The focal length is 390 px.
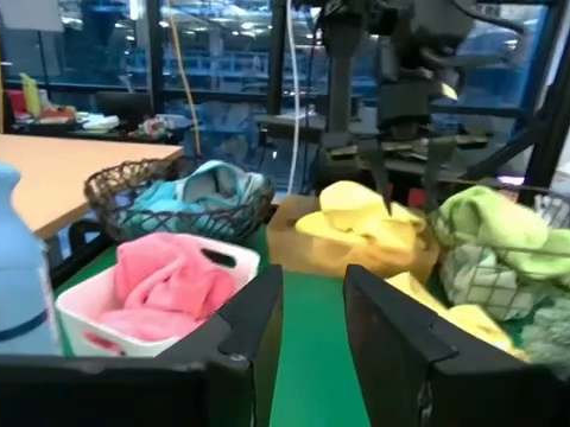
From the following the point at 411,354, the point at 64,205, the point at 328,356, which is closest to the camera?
the point at 411,354

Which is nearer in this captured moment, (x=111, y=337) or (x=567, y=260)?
(x=111, y=337)

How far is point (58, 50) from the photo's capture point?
3173mm

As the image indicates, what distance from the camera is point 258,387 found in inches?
2.52

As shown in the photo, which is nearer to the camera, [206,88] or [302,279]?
[302,279]

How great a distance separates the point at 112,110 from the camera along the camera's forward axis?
2.300 m

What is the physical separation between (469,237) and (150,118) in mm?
2163

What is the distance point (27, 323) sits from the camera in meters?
0.252

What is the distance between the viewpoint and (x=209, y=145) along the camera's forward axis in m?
3.468

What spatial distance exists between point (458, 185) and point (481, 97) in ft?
9.715

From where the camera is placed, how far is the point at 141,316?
34.4 centimetres

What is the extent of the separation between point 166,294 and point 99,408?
358 mm

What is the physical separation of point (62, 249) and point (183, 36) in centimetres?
305.6

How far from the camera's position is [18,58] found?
10.365ft

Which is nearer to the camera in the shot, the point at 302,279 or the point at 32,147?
the point at 302,279

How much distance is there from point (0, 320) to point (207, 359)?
25.5 centimetres

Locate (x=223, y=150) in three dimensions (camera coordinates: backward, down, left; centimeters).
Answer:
(-347.5, -57.4, 55.9)

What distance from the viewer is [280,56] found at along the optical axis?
1.262 meters

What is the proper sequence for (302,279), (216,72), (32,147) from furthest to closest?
1. (216,72)
2. (32,147)
3. (302,279)

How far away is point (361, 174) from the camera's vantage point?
73.7 cm

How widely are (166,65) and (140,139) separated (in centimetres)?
153.3

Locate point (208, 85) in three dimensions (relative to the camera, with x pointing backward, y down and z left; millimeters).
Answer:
(-3319, -1107, 669)

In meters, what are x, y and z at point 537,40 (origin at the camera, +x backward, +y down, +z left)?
(-2.894, -1.274, -1.856)
